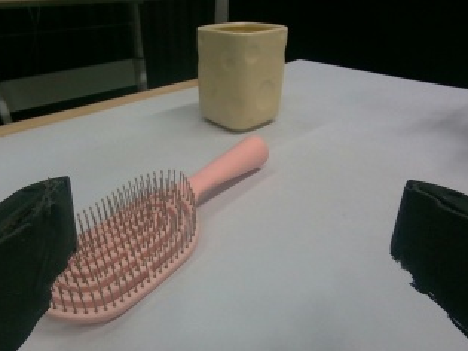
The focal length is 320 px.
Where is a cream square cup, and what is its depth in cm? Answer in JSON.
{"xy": [241, 48], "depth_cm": 32.6}
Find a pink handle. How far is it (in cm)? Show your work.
Pixel: (245, 156)
Edge pixels: (221, 155), (234, 177)
Size in the image = sqrt((234 - 221)^2 + (177 - 155)^2) = 26 px
Actual size: about 2.1 cm
Distance from the camera = focal length * actual size / size in the image = 320 * 2.1 / 26 = 25.8 cm
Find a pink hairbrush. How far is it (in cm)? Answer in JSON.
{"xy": [138, 229], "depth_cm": 21.5}
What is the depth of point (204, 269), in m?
0.205
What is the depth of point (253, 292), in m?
0.190
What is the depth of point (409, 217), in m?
0.082
